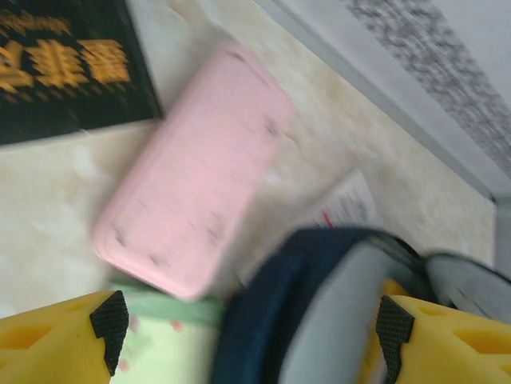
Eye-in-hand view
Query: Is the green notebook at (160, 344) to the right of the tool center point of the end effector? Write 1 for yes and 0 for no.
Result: 0
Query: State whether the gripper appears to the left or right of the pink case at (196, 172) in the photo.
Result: right
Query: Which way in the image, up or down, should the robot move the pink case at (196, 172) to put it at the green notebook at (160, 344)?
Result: down
